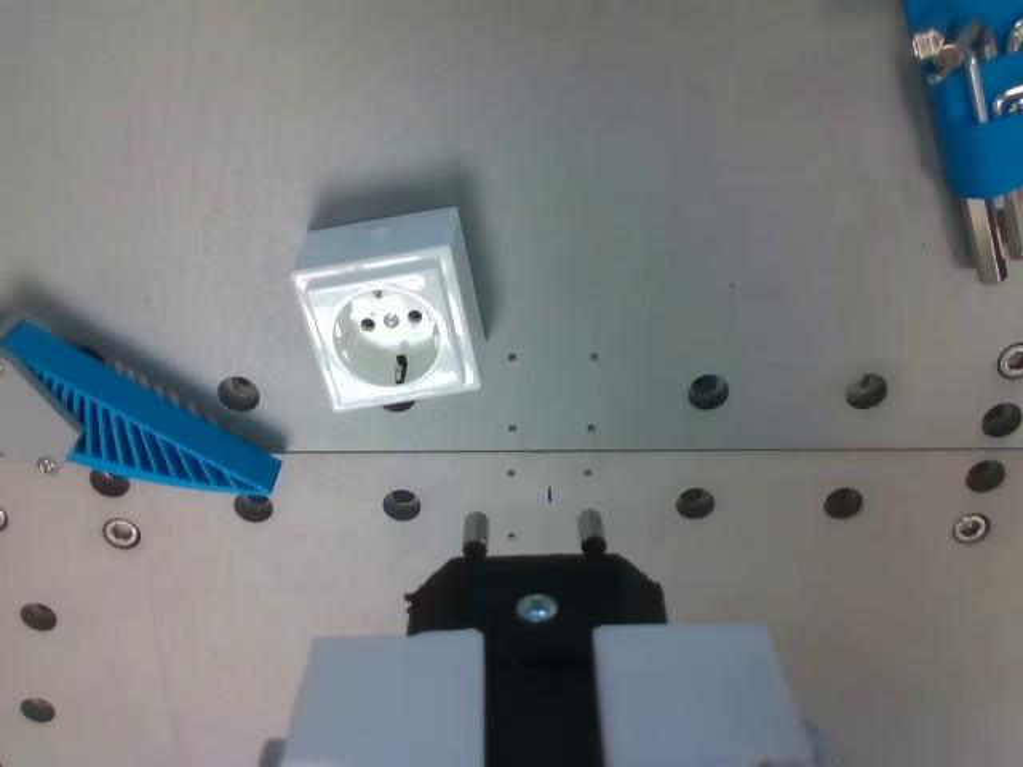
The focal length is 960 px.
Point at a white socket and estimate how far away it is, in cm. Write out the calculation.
Location: (386, 291)
Edges: (373, 222), (404, 400)
Size in the image = √((404 − 373)² + (400 − 222)²) = 181 px
Real size ≈ 7.3 cm
Distance from the camera = focal length × real size / size in the image = 960 × 7.3 / 181 = 38.7 cm
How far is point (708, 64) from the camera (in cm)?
36.9
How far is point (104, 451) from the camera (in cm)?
41.3
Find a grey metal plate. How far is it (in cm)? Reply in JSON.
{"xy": [694, 187], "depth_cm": 39.1}
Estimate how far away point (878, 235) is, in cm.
40.3
